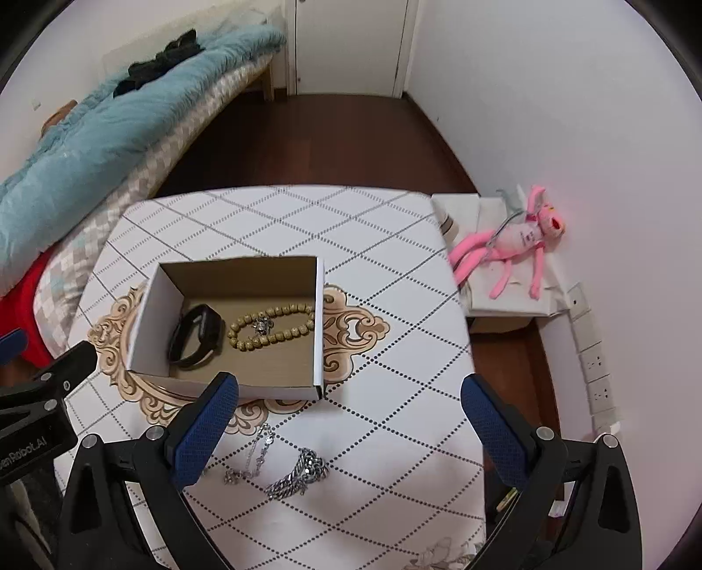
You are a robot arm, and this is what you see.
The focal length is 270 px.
1. From this vantage point, how far off is the table seen at (395, 272) in cm? Digits only.
33
2. What's the distance between the table seen at (395, 272) and the spot at (529, 162) in cm? Digits only.
74
3. Which of these two is further from the camera: the spot at (529, 162), the spot at (295, 72)?
spot at (295, 72)
4. So how far away from us is the spot at (446, 110) in this picture in cm? Digits only.
114
5. How far back from the spot at (260, 386) is the spot at (380, 304) along the optical axis in cm? Digits only.
12
6. Could you check if the spot at (403, 103) is closer to the camera than 100 centimeters? Yes or no?
no
